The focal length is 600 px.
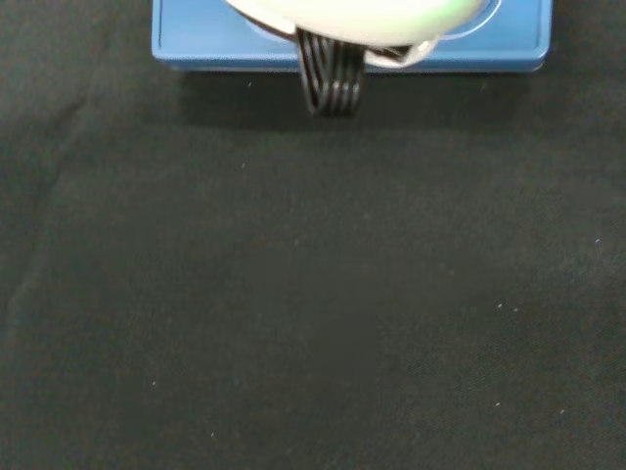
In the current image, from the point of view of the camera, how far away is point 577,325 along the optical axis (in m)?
0.21

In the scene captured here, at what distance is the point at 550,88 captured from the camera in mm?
245

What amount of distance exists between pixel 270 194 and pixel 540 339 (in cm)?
11.6

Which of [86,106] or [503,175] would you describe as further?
[86,106]

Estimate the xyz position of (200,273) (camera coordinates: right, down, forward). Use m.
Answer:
(-0.046, 0.015, 0.236)

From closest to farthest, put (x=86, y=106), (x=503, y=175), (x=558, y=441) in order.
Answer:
(x=558, y=441) → (x=503, y=175) → (x=86, y=106)

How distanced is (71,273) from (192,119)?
8.3cm

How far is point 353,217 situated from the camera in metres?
0.24

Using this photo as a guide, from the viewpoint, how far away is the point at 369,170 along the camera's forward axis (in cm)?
24.3

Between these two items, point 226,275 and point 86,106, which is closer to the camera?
point 226,275

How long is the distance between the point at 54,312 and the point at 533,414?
18.2 cm

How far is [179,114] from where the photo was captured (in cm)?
26.7

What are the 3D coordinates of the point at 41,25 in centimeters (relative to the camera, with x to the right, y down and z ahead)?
(-13.5, -10.4, 29.8)

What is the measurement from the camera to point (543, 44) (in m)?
0.23

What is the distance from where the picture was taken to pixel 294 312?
224 millimetres

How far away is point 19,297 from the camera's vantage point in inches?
9.61

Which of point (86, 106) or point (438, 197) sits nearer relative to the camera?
point (438, 197)

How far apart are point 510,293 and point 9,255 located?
0.20 metres

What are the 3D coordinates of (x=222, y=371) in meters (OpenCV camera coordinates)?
(-0.034, 0.050, 0.219)

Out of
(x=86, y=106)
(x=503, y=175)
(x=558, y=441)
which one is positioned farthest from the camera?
(x=86, y=106)

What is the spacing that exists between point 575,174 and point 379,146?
0.250ft

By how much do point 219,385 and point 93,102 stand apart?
0.479 ft

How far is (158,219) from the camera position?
0.816 feet
